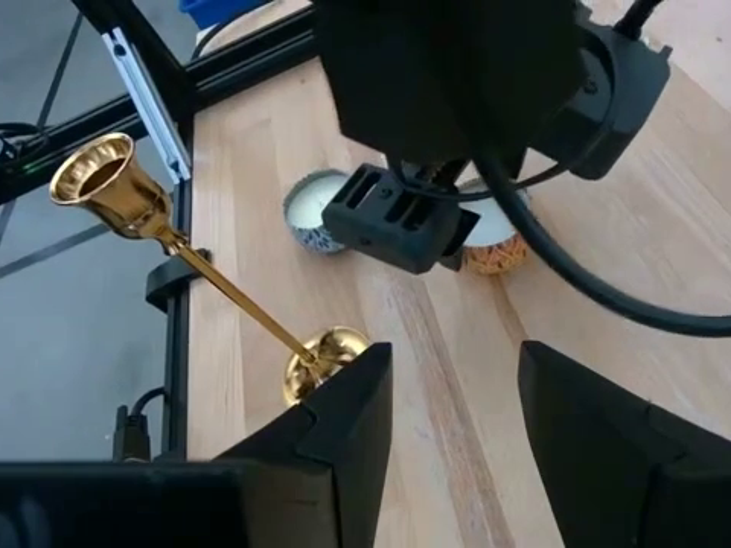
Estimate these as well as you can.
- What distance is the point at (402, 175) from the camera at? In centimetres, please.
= 20.9
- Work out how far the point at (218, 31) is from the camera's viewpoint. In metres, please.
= 0.631
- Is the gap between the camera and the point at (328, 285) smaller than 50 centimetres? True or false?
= true
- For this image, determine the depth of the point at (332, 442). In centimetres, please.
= 6.3
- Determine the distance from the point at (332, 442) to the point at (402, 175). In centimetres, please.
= 16.0
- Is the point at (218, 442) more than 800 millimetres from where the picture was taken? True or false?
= false
